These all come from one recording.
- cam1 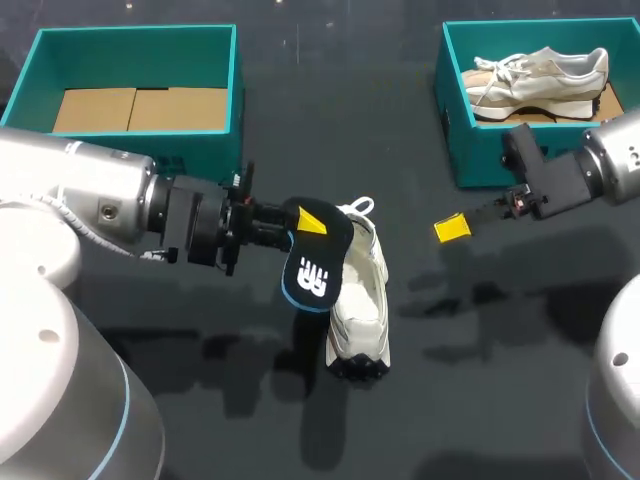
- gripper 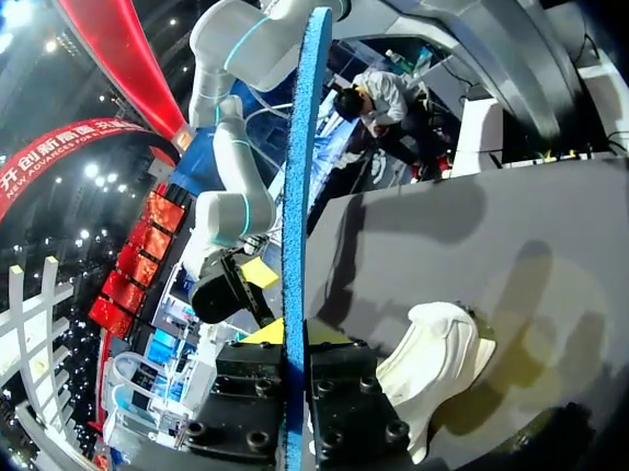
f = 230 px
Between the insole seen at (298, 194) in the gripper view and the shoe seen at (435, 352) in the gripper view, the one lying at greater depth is the shoe.
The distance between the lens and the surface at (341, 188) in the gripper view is 3.07 m.
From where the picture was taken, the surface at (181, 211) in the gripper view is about 5.81 m away.
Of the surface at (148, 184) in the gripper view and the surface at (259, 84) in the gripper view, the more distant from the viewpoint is the surface at (148, 184) in the gripper view.
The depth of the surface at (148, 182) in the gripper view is 5.28 m.
